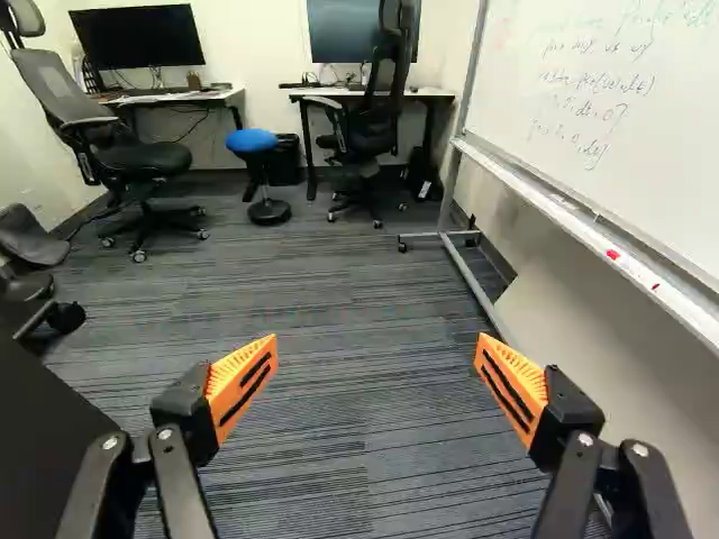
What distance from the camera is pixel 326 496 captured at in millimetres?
798

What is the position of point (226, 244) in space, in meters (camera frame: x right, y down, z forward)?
(-0.976, -0.254, 1.819)

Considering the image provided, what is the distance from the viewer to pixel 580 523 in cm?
7.3

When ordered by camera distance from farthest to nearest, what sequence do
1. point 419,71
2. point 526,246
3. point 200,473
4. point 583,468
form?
point 419,71 > point 526,246 > point 200,473 > point 583,468

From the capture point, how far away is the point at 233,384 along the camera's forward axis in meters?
0.14

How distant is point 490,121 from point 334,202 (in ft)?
4.84

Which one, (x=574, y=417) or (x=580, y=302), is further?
(x=580, y=302)

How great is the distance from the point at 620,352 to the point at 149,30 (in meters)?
3.18

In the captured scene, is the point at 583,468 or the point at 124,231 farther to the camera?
the point at 124,231

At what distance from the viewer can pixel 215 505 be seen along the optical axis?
0.77 metres

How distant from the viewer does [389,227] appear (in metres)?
2.03

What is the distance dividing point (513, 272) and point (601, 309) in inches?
26.87

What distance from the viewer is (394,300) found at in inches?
56.66

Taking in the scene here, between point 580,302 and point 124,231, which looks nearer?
point 580,302

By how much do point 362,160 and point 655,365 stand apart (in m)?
1.85

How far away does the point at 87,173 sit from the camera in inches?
53.14

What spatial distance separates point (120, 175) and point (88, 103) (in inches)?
19.48

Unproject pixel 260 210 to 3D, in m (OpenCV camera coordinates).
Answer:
(-0.832, -0.540, 2.030)

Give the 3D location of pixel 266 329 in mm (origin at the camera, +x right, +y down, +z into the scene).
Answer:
(-491, 231, 1277)

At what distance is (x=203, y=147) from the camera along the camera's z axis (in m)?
2.55

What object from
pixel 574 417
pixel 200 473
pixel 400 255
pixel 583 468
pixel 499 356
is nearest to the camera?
pixel 583 468

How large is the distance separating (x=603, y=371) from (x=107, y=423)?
1560mm

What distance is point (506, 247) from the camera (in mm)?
1546
